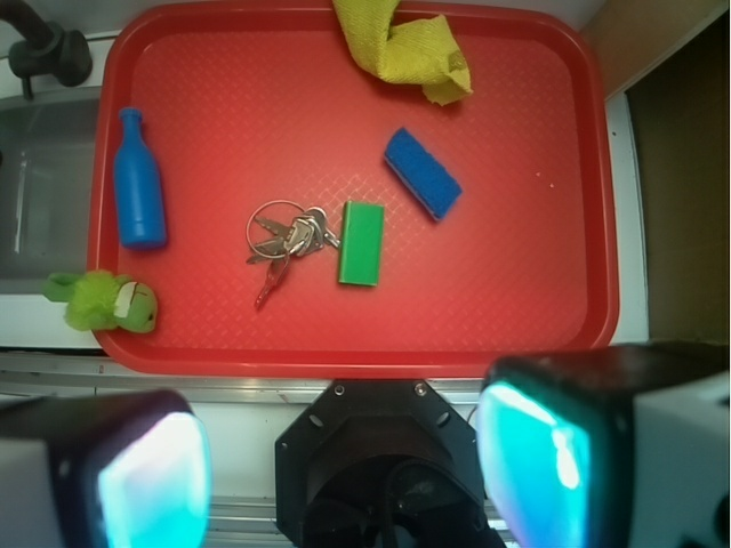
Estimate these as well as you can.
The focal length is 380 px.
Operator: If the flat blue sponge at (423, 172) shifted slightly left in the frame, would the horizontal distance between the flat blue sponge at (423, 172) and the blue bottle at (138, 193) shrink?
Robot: Yes.
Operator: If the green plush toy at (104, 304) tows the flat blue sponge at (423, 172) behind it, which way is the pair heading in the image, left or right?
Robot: Left.
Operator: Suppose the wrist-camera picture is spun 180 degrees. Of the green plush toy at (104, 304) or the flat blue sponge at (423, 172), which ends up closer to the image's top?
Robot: The green plush toy.
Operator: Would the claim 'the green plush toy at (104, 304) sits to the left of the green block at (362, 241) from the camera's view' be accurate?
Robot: Yes.
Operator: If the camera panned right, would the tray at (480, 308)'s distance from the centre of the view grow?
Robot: No.
